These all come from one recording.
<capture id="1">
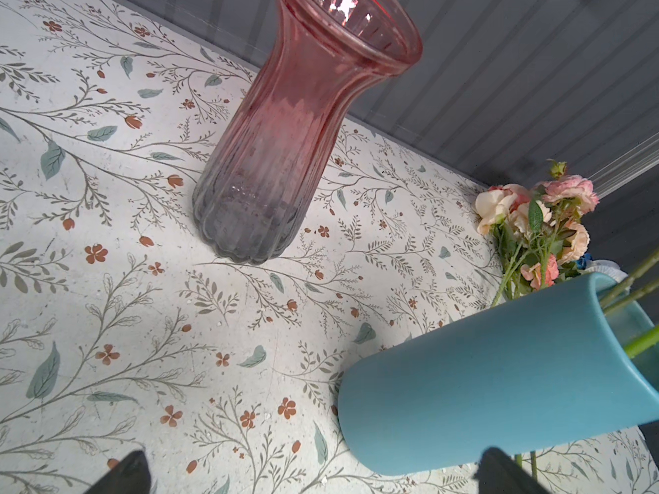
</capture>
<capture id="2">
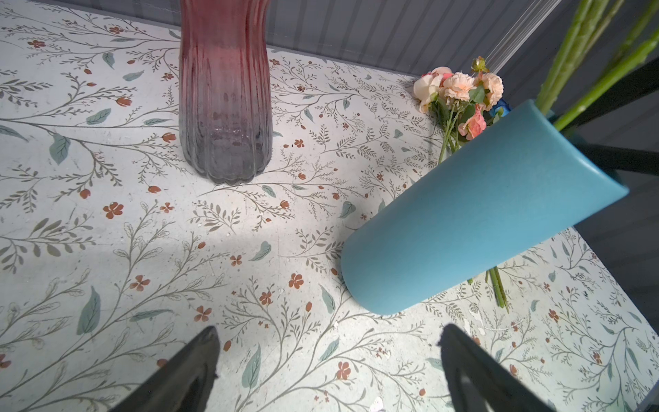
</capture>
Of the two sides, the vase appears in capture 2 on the left.
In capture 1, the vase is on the right.
